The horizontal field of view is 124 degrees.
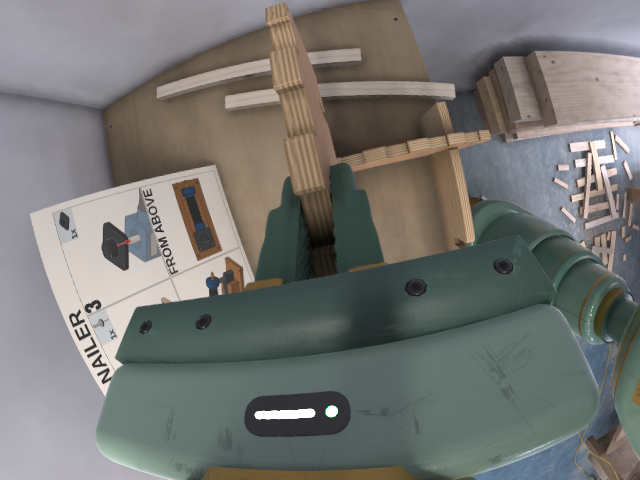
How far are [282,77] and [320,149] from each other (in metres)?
0.04

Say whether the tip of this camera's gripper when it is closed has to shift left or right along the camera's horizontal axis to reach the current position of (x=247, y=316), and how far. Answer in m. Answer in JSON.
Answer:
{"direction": "left", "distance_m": 0.017}

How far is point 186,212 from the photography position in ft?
1.33

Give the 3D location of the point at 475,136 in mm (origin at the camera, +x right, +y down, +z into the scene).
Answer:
(177, -118, 290)

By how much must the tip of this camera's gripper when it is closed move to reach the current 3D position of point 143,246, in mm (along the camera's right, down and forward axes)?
(-238, 37, 198)

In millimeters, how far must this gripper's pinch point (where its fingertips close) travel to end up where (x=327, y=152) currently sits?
25

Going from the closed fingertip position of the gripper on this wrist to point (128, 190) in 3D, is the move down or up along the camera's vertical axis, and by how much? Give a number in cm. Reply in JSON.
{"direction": "up", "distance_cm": 3.9}

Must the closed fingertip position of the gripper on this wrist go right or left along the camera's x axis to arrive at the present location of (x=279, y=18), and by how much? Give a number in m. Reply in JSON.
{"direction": "left", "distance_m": 0.021}

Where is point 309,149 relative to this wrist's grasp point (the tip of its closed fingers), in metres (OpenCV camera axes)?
(-0.005, -0.006, -0.042)

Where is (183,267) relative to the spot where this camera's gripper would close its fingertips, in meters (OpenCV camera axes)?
(-0.196, 0.068, 0.241)

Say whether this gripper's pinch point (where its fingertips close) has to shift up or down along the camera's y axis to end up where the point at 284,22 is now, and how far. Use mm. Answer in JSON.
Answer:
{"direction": "up", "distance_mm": 84}

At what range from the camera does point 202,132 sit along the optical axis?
1.489ft

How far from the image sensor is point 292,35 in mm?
125

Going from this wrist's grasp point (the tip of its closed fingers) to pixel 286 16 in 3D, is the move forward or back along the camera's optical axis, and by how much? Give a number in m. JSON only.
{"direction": "back", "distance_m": 0.031}

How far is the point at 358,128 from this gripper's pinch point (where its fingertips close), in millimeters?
314

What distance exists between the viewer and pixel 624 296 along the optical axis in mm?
393

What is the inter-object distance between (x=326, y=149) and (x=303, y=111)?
43 millimetres

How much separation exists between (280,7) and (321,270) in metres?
0.14

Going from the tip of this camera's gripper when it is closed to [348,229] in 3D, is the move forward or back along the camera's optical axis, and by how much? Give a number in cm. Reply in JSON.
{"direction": "back", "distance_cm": 5.1}

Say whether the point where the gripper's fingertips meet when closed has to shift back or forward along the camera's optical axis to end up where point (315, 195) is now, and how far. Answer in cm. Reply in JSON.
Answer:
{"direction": "back", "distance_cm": 3.1}
